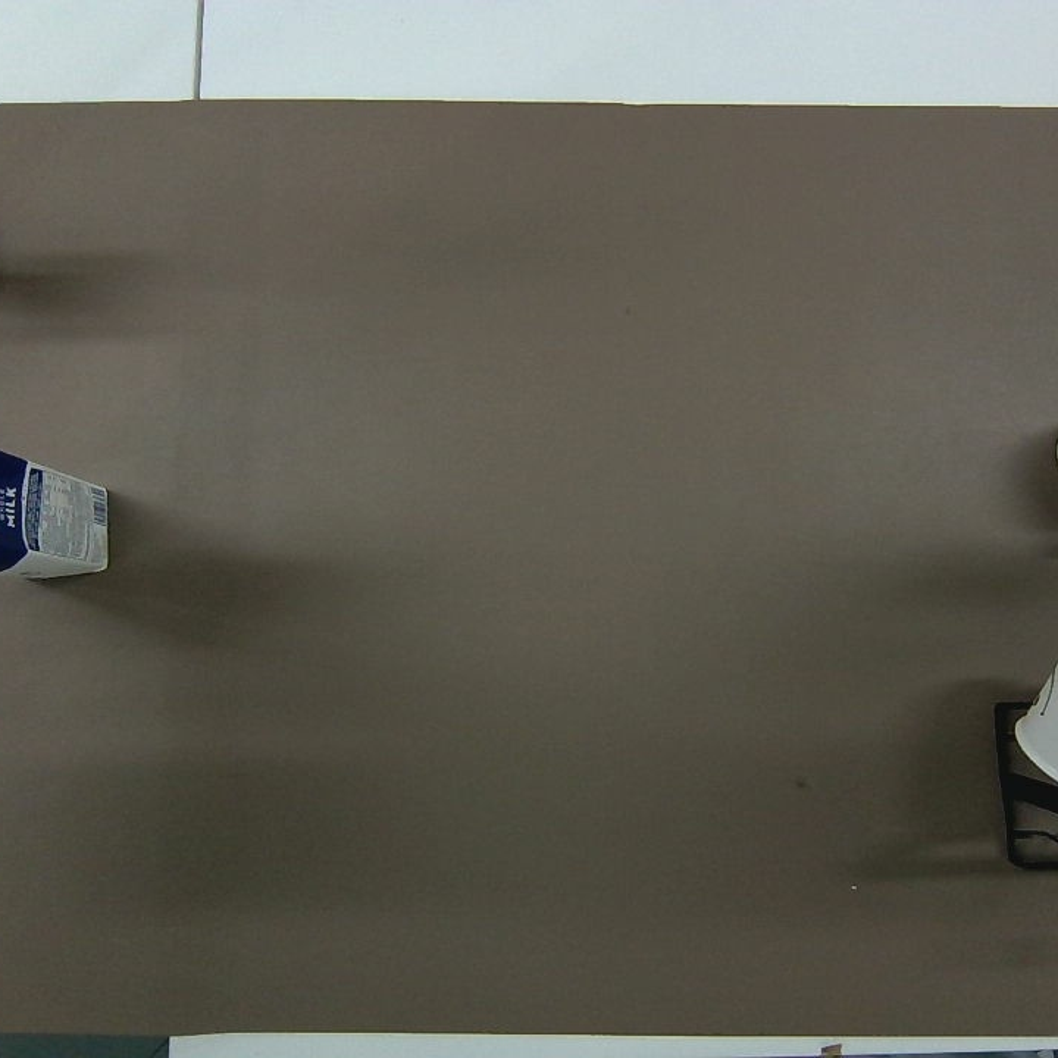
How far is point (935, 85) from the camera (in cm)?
90.8
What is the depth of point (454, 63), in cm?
90.9
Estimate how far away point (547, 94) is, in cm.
89.9
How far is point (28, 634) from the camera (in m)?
0.84
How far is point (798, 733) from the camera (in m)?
0.84
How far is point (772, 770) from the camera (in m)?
0.84
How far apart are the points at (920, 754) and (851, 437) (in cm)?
27.3
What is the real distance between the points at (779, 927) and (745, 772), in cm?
12.6
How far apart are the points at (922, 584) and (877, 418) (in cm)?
14.7
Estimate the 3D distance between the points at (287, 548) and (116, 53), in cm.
48.2
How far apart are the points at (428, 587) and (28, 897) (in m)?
0.41
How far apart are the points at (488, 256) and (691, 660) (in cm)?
39.3
